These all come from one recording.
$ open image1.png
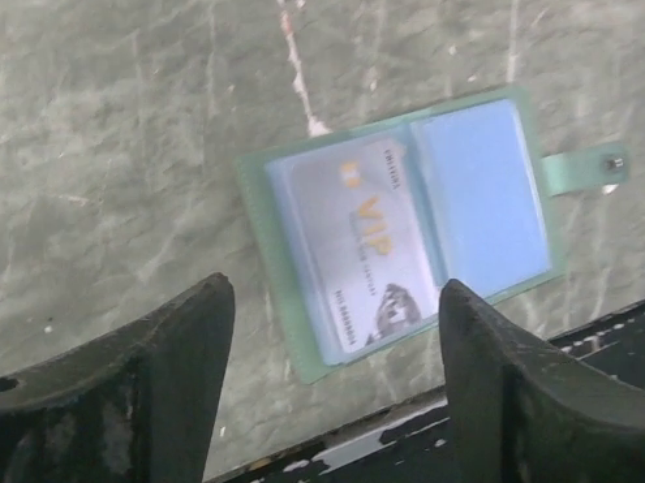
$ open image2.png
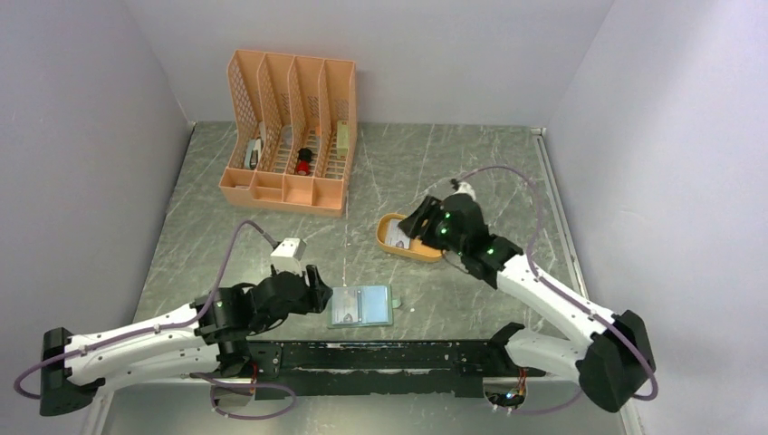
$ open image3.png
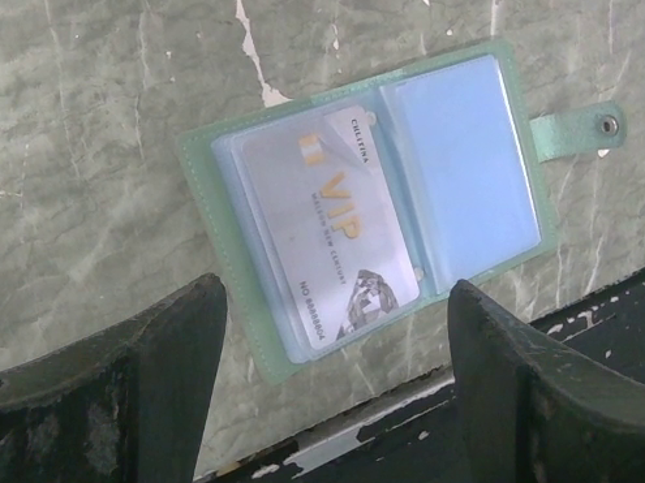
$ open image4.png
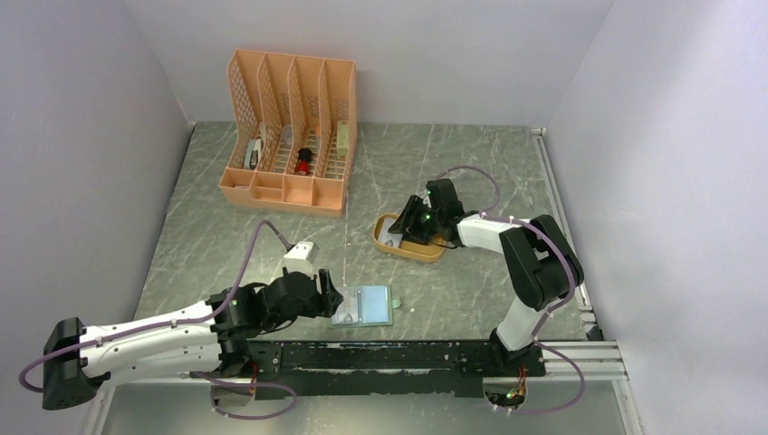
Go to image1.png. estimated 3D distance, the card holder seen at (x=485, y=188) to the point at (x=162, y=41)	16.3 centimetres.
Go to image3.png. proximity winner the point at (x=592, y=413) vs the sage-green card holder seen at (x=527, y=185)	The point at (x=592, y=413).
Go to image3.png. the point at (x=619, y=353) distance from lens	30.1 centimetres.
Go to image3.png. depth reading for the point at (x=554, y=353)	9.3 centimetres.
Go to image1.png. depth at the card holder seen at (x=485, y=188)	27.4 centimetres.
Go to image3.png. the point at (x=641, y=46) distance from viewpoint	29.2 centimetres.
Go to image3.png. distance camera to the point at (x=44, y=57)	19.7 centimetres.
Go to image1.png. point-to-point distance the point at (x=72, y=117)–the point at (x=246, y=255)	8.8 centimetres.
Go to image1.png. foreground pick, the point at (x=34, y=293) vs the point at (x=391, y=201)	The point at (x=34, y=293).
